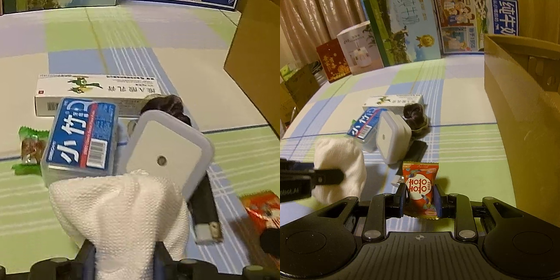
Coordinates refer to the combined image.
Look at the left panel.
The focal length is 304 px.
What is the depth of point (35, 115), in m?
0.294
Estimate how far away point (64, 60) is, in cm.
36.1
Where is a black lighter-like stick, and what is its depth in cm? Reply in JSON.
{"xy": [204, 209], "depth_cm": 24.4}
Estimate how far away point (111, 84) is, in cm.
29.7
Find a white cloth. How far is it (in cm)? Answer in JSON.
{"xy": [129, 225], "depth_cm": 13.6}
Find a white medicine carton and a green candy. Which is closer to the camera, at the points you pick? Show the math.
White medicine carton: pixel (98, 95), depth ~ 28.4 cm
Green candy: pixel (29, 151), depth ~ 25.0 cm
Compare the depths: 25.0 < 28.4
Closer to the camera: green candy
